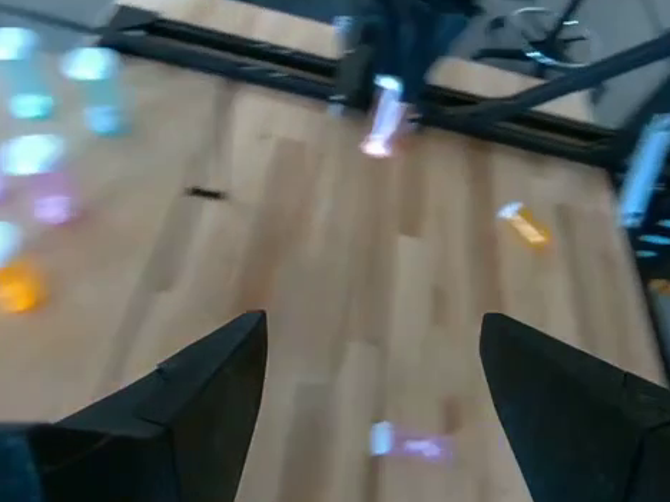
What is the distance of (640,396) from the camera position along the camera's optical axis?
6.7 cm

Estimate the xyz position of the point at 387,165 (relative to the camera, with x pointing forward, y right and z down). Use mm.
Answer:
(604, 68, -112)

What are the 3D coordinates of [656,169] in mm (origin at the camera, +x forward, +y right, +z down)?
(617, 435, -111)

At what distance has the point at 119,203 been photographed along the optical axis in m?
0.328

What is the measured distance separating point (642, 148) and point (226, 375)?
0.726m

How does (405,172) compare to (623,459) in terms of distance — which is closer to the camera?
(623,459)

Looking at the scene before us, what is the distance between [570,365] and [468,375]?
0.415 metres

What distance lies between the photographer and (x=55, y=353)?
267 millimetres

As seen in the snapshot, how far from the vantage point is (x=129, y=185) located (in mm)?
338

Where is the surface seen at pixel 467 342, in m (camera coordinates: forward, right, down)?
(0.487, 0.140, 0.097)

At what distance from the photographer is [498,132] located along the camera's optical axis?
0.661 meters

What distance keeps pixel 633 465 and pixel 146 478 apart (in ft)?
0.203

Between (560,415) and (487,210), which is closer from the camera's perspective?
(560,415)

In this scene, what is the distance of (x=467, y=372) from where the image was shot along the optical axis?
1.537 feet

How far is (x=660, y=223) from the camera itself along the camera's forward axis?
2.435 feet

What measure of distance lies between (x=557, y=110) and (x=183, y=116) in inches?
21.86

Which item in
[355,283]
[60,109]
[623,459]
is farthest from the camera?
[355,283]

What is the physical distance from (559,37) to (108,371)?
8.787 ft

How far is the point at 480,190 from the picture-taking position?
611mm

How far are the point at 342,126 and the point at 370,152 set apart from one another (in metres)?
0.054

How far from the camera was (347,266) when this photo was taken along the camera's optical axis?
510 millimetres

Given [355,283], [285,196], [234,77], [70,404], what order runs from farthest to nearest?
[234,77] > [285,196] > [355,283] > [70,404]
